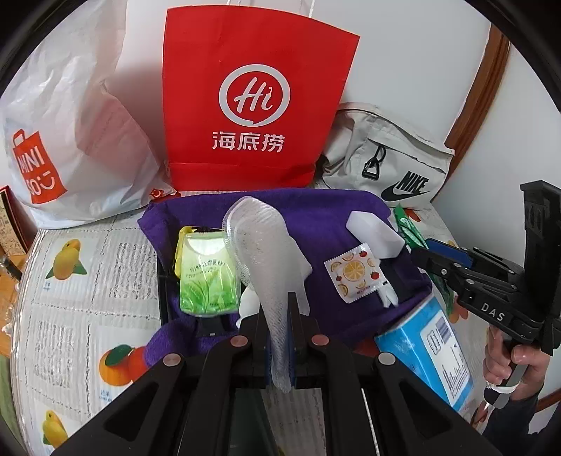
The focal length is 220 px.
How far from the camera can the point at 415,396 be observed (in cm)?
4.5

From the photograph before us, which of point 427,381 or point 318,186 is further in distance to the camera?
point 318,186

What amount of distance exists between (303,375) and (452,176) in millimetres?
749

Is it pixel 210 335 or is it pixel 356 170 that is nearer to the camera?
pixel 210 335

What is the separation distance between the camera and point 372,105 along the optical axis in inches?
10.33

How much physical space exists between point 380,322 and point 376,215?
0.19 m

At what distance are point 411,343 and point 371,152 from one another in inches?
11.64

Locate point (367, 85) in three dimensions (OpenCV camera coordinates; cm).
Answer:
(18.3, -31.9, 31.8)

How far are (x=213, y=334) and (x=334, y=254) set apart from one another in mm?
189

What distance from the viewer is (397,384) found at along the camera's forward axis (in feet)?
0.16

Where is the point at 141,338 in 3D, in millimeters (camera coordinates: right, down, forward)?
(-138, 97, 173)

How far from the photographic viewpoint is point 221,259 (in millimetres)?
185

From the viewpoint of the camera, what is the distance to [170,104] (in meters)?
0.20

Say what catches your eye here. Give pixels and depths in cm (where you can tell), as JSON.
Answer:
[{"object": "blue box", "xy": [431, 350], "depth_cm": 16.7}, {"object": "red paper bag", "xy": [252, 105], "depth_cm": 22.0}, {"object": "white foam block", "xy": [375, 233], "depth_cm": 27.9}, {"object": "fruit-print sachet", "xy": [356, 272], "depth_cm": 26.0}, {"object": "translucent white plastic glove", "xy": [261, 253]}, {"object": "green tea pouch", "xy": [207, 276], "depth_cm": 18.0}]

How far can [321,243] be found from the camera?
298 millimetres

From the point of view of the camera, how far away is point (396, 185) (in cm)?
34.6

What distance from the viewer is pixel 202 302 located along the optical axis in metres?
0.17

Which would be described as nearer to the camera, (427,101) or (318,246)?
(318,246)
